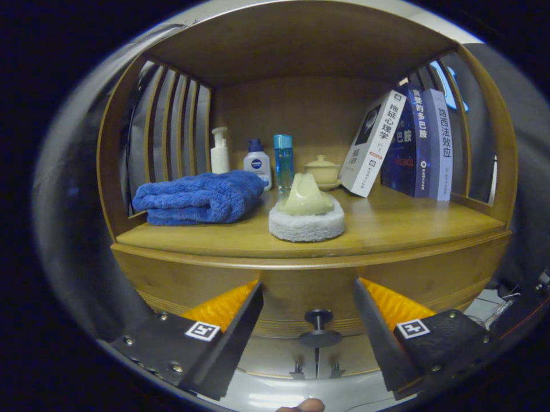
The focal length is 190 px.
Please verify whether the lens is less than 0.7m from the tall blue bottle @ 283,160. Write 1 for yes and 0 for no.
1
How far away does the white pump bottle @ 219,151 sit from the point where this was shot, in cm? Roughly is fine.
It's roughly 42cm from the lens.
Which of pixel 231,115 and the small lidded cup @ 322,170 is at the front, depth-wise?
The small lidded cup @ 322,170, it seems.
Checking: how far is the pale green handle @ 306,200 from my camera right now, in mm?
Depth: 167mm.
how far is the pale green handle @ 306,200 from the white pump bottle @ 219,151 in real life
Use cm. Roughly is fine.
It's about 34cm.
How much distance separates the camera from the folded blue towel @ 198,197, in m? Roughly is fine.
About 0.21m.
